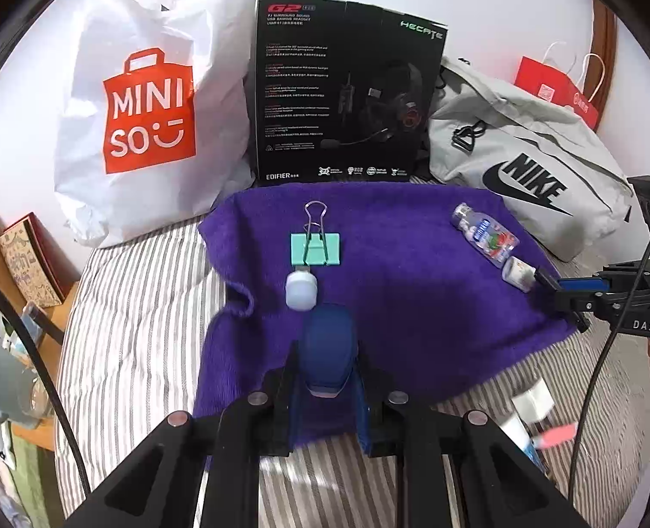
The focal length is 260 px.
Q1. Is it the spot at pixel (x=479, y=149) or the spot at pixel (x=512, y=236) that's farther from the camera?
A1. The spot at pixel (x=479, y=149).

Q2. Is it the spot at pixel (x=151, y=108) or the spot at pixel (x=488, y=122) that's farther from the camera?
A2. The spot at pixel (x=488, y=122).

Q3. Is it the spot at pixel (x=426, y=140) or the spot at pixel (x=333, y=226) that's farther from the camera?
A3. The spot at pixel (x=426, y=140).

Q4. How far back from the lens is the spot at pixel (x=105, y=275)?
A4. 20.7 cm.

